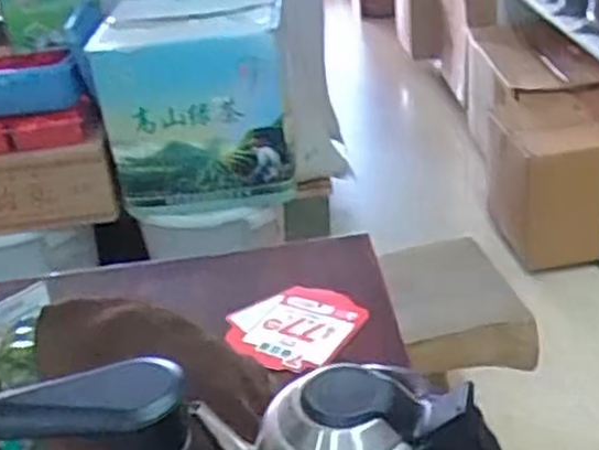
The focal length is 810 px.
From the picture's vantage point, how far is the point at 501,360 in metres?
1.513

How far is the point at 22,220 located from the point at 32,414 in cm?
142.9

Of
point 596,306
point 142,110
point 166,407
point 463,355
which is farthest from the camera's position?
point 596,306

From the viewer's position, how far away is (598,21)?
222.4 cm

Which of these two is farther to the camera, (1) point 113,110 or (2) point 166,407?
(1) point 113,110

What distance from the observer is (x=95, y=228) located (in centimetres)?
192.1

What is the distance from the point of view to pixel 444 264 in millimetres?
1631

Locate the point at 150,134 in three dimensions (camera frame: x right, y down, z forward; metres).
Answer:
(-0.321, -0.196, 1.746)

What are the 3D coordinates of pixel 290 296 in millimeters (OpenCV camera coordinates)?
(-12, 92, 1052)

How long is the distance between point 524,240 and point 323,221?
641 mm

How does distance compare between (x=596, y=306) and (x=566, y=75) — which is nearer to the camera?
(x=596, y=306)

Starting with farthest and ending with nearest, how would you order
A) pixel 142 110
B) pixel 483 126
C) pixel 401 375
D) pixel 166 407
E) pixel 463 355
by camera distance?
pixel 483 126, pixel 142 110, pixel 463 355, pixel 401 375, pixel 166 407

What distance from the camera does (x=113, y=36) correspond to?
1.658 m

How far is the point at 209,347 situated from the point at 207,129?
1.025 m

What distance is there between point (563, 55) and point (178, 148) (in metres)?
1.531

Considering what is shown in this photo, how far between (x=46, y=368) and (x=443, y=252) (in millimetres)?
1088

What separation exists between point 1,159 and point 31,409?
131.0 cm

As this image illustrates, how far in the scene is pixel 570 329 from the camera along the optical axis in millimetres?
2078

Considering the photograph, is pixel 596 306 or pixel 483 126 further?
pixel 483 126

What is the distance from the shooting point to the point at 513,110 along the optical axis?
2.479 m

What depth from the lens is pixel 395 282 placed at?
1.550 m

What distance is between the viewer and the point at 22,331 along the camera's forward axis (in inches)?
28.01

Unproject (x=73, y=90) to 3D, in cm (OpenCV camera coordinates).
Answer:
(-49.5, -29.3, 177.3)
